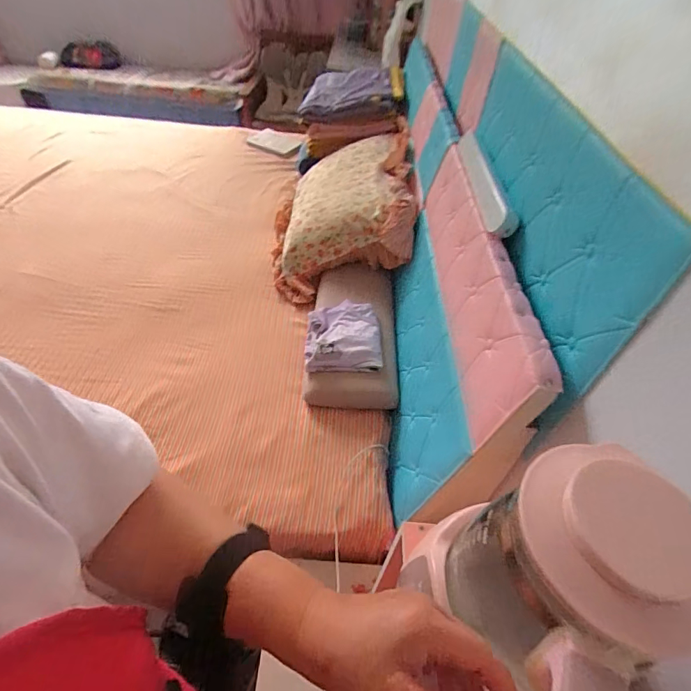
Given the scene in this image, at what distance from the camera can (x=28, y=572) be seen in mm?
201

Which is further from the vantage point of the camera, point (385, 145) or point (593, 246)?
point (385, 145)

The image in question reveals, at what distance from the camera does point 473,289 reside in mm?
660

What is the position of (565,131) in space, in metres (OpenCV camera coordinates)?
(0.274, -0.266, 0.519)

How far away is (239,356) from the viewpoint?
1.008 meters

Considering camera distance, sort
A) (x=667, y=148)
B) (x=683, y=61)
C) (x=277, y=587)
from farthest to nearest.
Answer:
(x=667, y=148) > (x=683, y=61) > (x=277, y=587)

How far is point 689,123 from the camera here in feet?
1.360

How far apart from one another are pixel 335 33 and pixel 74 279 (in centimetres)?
198.9

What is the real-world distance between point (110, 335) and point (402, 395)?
0.767m

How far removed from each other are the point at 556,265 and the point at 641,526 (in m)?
0.358

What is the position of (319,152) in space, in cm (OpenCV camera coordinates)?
(-10.9, -81.5, 175.8)

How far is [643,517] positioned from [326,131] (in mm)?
1717

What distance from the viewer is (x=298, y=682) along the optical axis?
63.2 cm

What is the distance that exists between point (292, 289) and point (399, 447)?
0.569 metres

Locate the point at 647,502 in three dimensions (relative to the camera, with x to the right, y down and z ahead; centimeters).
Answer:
(17.0, 8.8, 23.8)

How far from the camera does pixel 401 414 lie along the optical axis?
33.84 inches

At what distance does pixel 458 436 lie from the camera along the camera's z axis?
2.007 ft

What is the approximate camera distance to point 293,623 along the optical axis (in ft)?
0.851

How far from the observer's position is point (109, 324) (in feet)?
3.624

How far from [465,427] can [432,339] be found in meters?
0.232

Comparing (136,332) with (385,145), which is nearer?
(136,332)

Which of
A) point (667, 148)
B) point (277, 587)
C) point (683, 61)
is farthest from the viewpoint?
point (667, 148)

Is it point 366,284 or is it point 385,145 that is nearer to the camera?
point 366,284
